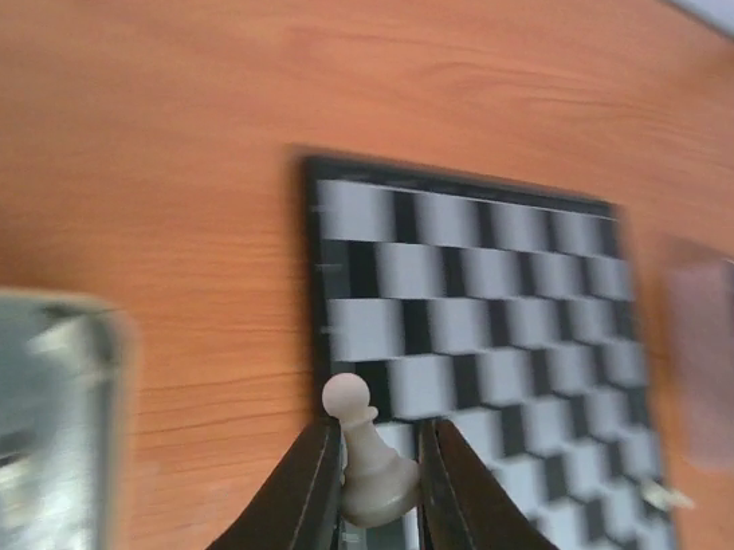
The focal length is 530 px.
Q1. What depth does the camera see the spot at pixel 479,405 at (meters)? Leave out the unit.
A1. 0.304

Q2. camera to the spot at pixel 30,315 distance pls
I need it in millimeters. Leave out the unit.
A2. 207

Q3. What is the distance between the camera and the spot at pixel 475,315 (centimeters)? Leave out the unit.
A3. 31.6

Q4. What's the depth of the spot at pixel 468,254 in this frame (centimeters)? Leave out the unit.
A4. 32.3

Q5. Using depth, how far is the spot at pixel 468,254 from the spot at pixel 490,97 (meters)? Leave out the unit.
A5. 0.141

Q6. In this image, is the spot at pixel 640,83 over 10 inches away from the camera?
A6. yep

